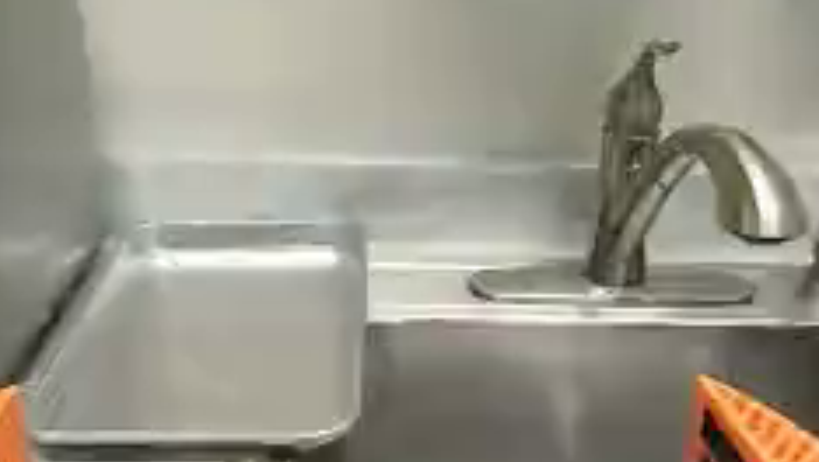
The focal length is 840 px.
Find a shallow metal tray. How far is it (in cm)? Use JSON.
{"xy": [215, 334], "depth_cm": 72.3}
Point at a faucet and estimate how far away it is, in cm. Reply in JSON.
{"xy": [642, 162], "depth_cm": 69.0}
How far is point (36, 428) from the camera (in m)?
0.60
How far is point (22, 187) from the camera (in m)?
0.64
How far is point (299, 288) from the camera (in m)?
0.79
